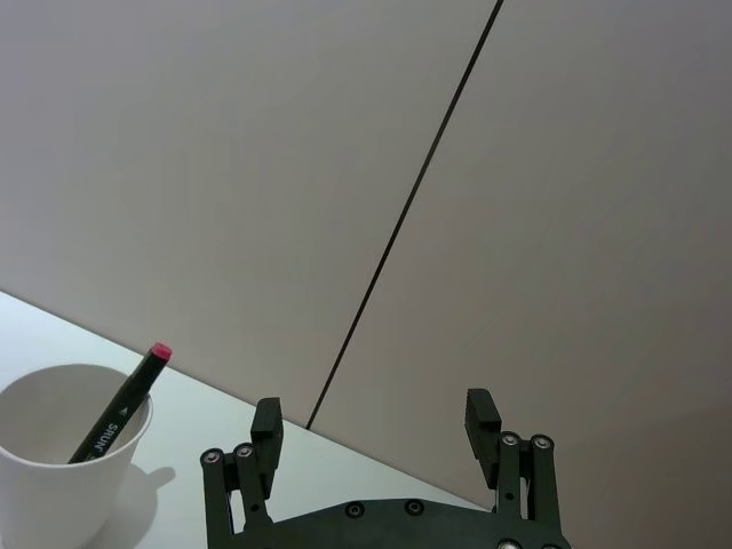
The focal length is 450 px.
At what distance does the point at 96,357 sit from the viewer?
465mm

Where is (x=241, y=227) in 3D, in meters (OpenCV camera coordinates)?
(-0.112, -0.045, 0.420)

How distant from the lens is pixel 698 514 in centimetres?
43.4

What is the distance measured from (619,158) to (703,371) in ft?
0.66

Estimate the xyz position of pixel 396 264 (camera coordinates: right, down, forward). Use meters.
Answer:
(0.031, -0.009, 0.405)

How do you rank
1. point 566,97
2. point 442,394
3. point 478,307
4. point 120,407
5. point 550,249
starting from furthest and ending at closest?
point 442,394 > point 478,307 > point 550,249 > point 566,97 > point 120,407

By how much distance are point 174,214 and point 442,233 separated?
0.827 feet

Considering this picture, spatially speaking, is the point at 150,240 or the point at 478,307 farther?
the point at 150,240

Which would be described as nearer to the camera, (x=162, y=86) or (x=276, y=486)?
(x=162, y=86)

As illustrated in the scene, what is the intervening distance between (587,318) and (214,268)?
34.6cm

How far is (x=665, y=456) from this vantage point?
41.9cm

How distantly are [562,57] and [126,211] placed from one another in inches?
15.83

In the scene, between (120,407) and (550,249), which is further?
(550,249)

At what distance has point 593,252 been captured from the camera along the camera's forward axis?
0.37 meters

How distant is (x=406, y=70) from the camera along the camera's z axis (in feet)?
1.14

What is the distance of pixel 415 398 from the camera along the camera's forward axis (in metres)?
0.45

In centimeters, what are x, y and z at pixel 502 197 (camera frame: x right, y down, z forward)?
(11.4, -6.3, 36.5)

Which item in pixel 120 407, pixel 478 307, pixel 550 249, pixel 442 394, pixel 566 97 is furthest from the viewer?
pixel 442 394

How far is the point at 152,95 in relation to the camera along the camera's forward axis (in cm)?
39.0

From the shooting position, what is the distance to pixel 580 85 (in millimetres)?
326

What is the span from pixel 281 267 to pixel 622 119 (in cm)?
30.5

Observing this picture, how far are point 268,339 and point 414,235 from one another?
0.19m

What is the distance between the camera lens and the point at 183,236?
43.5cm
